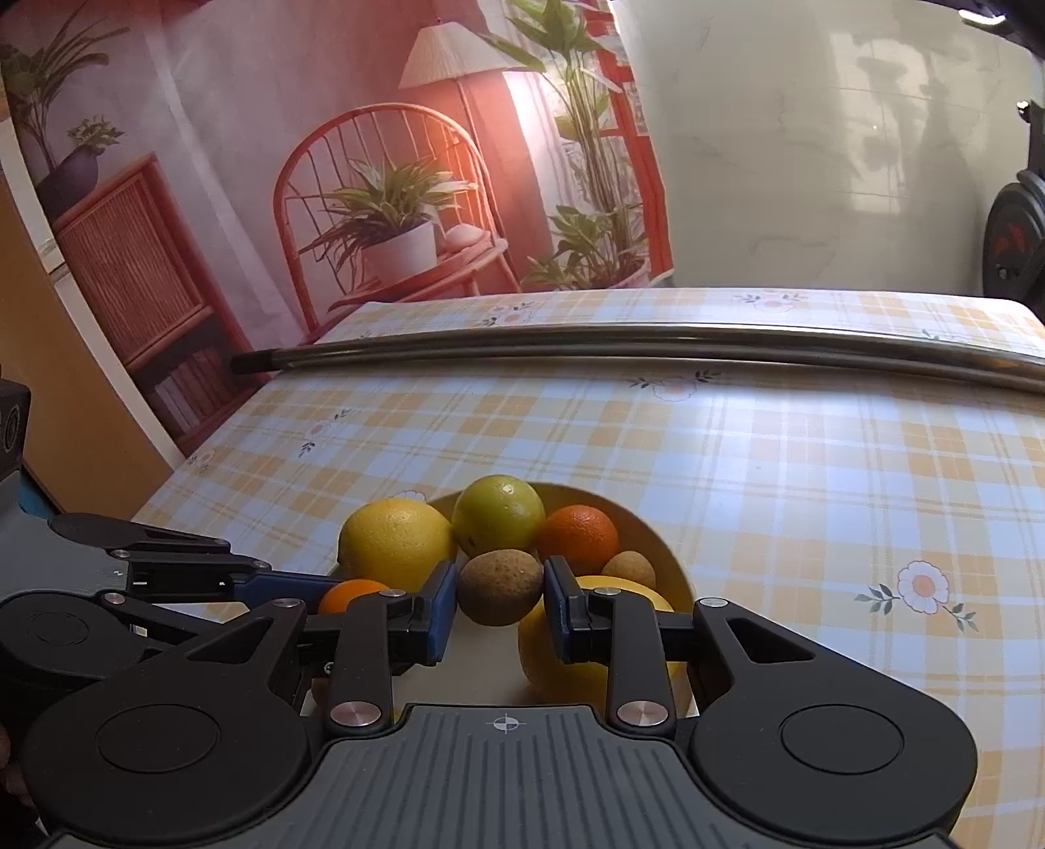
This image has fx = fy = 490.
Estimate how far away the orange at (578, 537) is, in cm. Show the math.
Physical size ≈ 3.7 cm
Edges: (543, 524), (616, 553)
Size in pixels = sqrt((616 - 543)^2 + (553 - 524)^2) = 79 px
Distance = focal length * physical size / size in pixels = 490 * 3.7 / 79 = 22.9 cm
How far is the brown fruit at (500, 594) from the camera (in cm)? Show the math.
Physical size ≈ 2.3 cm
Edges: (500, 550), (500, 625)
Size in pixels = 625 - 550 = 75 px
Distance = focal length * physical size / size in pixels = 490 * 2.3 / 75 = 15.0 cm
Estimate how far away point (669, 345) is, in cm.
34.6
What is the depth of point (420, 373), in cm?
46.4
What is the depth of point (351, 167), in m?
0.693
